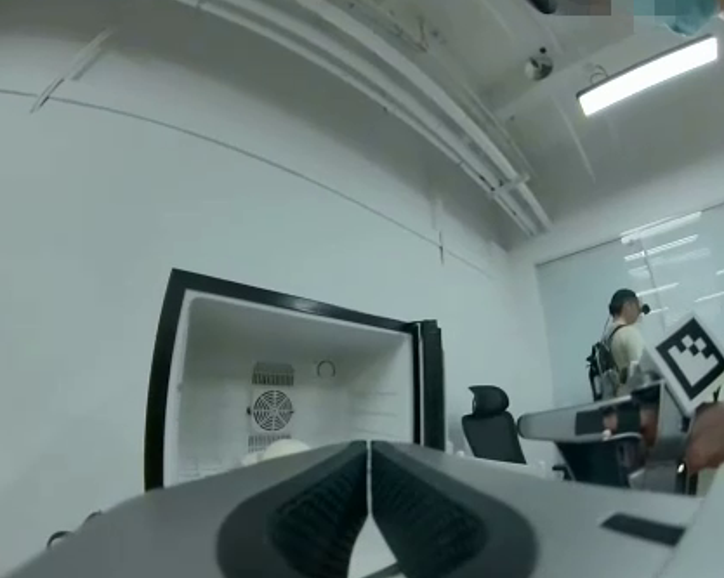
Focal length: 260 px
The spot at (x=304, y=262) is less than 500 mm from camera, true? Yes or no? no
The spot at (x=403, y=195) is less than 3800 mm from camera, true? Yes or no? yes
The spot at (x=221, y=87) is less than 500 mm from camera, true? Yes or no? no
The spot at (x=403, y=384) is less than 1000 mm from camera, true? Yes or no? yes
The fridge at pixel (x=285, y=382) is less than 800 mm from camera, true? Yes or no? yes
